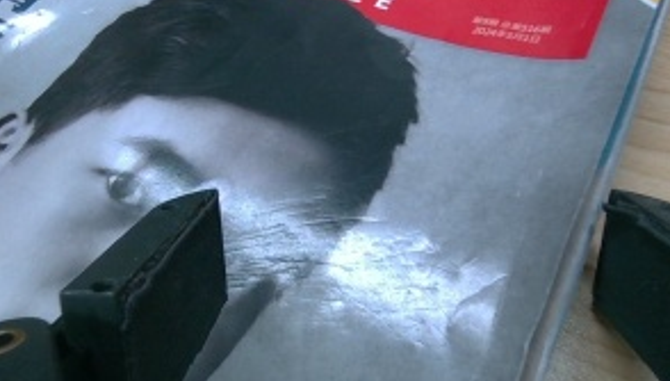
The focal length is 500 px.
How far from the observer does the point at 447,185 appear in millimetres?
96

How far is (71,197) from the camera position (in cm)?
12.2

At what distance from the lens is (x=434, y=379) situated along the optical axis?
0.263 ft

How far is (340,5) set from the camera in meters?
0.15

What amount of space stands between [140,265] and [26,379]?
0.02 metres

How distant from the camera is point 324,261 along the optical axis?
0.09m

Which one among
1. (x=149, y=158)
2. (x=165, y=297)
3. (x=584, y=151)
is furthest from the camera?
(x=149, y=158)

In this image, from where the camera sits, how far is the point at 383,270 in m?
0.09

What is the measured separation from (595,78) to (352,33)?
0.07 m

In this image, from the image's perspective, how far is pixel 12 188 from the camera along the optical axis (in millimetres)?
132

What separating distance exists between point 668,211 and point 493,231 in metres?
0.03

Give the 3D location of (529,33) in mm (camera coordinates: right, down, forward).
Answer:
(53, -43, 130)

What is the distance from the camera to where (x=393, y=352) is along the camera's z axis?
83 mm

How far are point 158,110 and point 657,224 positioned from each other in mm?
118

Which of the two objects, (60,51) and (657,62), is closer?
(657,62)

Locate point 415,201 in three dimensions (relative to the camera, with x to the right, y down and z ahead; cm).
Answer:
(1.6, 0.2, 9.6)

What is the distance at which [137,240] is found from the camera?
0.07 m

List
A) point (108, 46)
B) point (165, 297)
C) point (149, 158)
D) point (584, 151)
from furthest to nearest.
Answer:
1. point (108, 46)
2. point (149, 158)
3. point (584, 151)
4. point (165, 297)

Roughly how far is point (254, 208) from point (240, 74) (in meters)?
0.05

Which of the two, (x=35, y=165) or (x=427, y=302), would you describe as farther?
(x=35, y=165)

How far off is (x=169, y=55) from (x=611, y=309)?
0.13m

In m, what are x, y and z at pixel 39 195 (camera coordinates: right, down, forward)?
(-0.073, 0.001, 0.129)

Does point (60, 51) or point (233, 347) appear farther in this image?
point (60, 51)
